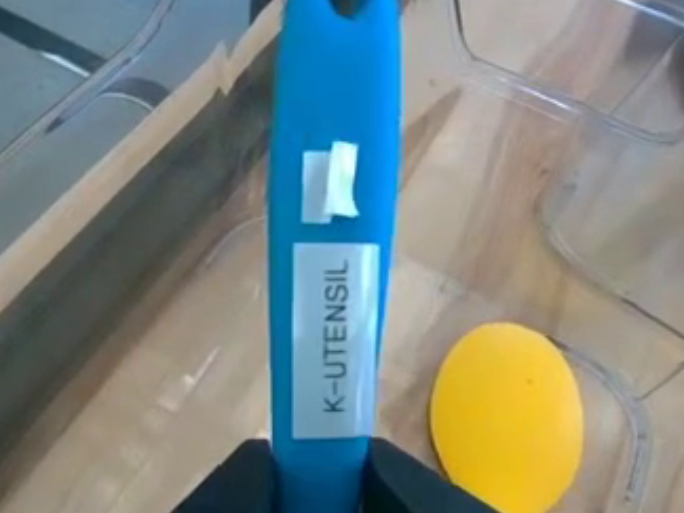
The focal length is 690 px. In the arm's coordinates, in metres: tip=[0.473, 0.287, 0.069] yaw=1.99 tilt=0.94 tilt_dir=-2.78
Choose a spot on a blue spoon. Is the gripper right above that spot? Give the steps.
Blue spoon: pixel (321, 281)
Spot straight below the gripper: (321, 470)
Gap right in the picture: about -0.005 m
Gap up in the picture: about 0.008 m
Picture right, in the arm's axes = (cos(yaw), sin(yaw)) = (cos(1.99), sin(1.99)) = (-0.407, 0.913)
Picture up, in the arm's axes = (-sin(yaw), cos(yaw)) = (-0.913, -0.407)
Move = gap right * picture right + gap up * picture up = -0.005 * (-0.407, 0.913) + 0.008 * (-0.913, -0.407) = (-0.005, -0.008) m
Goal = tip + move = (0.473, 0.287) + (-0.005, -0.008) = (0.468, 0.279) m
Distance to move = sqrt((-0.005)^2 + (-0.008)^2) = 0.009 m
Lined up (within 0.02 m)? 0.009 < 0.02, so yes
